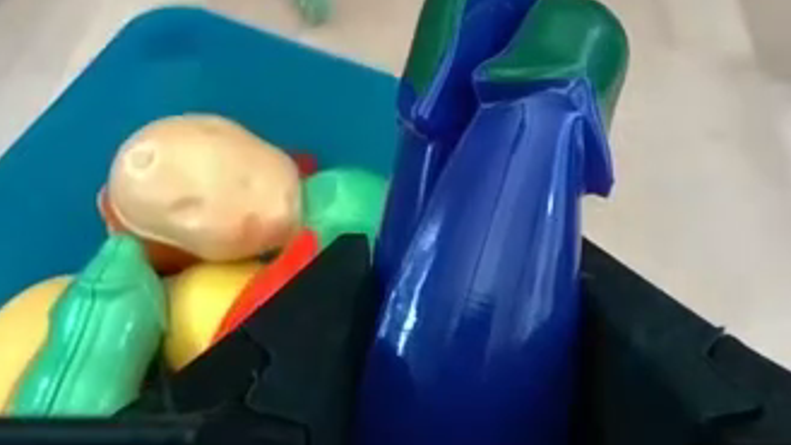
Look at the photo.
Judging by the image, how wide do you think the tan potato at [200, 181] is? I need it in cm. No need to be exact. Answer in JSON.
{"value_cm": 4}
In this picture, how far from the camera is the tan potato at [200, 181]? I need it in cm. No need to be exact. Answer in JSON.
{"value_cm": 22}
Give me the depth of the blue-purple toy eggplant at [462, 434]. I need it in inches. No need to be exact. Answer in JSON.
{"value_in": 3}
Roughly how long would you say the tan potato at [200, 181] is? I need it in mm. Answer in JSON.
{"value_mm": 55}
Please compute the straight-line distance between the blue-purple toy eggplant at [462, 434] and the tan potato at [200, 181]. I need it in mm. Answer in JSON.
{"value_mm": 157}
